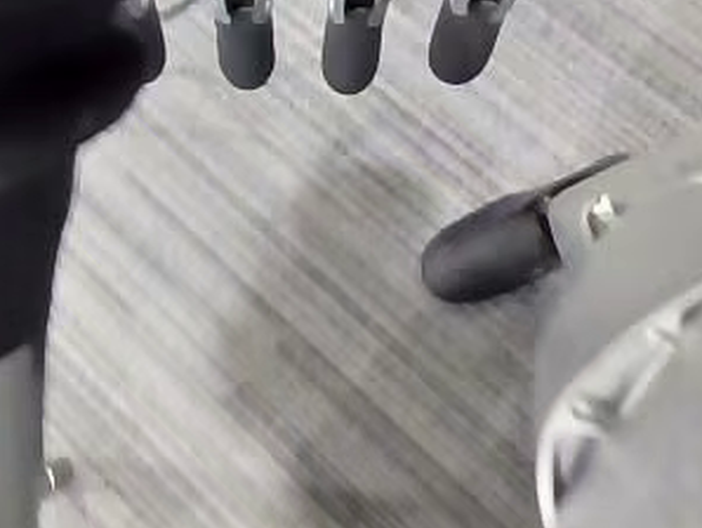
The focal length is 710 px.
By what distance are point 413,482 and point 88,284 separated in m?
0.328

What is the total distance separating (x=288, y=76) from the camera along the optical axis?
601 mm

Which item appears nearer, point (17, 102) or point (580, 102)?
point (17, 102)

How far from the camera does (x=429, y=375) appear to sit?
596mm

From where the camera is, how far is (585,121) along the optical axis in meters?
0.577

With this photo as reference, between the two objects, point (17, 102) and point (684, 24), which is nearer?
point (17, 102)

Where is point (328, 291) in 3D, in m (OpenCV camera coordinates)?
(-0.020, 0.022, 0.604)

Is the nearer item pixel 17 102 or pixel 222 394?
pixel 17 102

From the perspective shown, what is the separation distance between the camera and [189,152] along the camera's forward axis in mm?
613

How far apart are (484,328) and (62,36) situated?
529 mm

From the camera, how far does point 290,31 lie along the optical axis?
0.599 m

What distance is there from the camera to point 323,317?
605 mm

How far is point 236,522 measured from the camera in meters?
0.619

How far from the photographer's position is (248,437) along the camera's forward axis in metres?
0.615

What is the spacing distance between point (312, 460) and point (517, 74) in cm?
35.7

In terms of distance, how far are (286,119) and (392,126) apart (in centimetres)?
9.0

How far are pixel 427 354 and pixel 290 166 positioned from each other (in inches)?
7.59

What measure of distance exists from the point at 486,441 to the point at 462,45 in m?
0.432

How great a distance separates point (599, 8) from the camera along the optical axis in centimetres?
56.9

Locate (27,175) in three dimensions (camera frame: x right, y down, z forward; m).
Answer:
(-0.049, -0.013, 0.102)

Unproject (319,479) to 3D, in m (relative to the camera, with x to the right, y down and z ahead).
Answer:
(-0.029, 0.179, 0.609)
